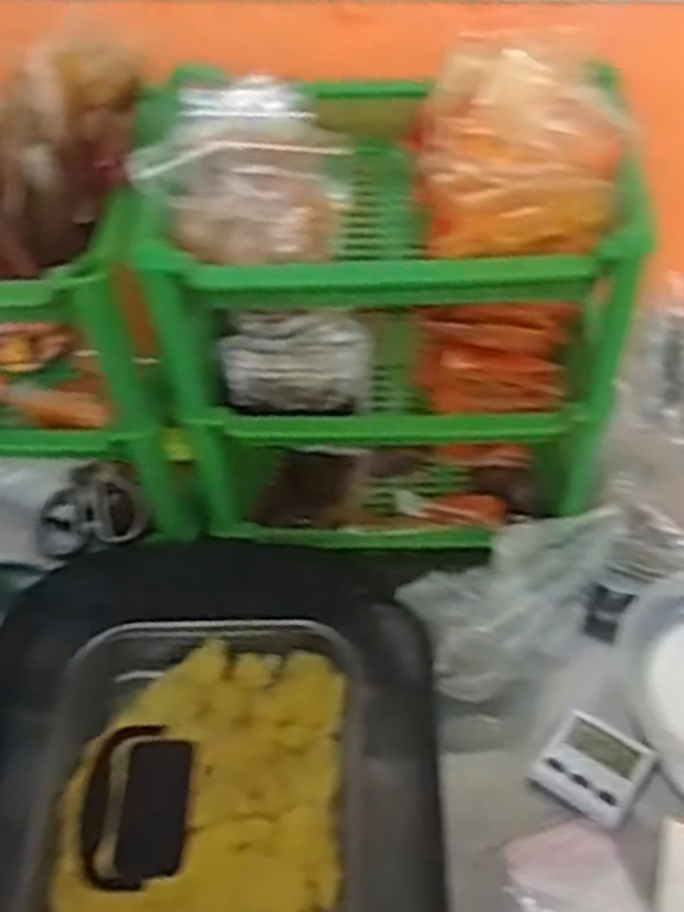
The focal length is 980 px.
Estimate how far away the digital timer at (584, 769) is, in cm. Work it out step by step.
Opposite edges: (546, 742), (636, 796)
Physical span ≈ 7.5 cm
Span in the image = √((636 − 546)² + (796 − 742)²) = 105 px
Distance = focal length × physical span / span in the image = 980 × 7.5 / 105 = 70.0 cm
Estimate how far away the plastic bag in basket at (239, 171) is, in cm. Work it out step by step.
Opposite edges: (128, 169), (348, 169)
Physical span ≈ 13.2 cm
Span in the image = 348 − 128 = 220 px
Distance = focal length × physical span / span in the image = 980 × 13.2 / 220 = 58.8 cm
